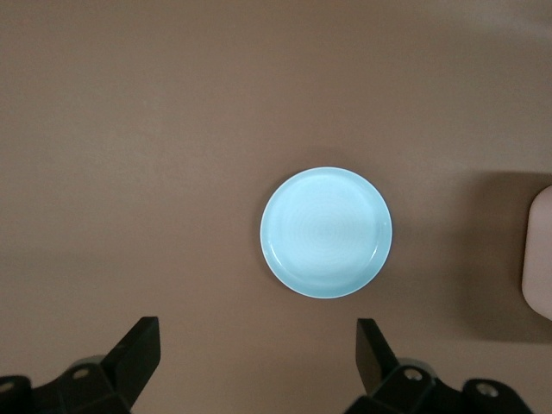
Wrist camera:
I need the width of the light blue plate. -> ~7.3 in
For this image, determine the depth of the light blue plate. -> ~19.1 in
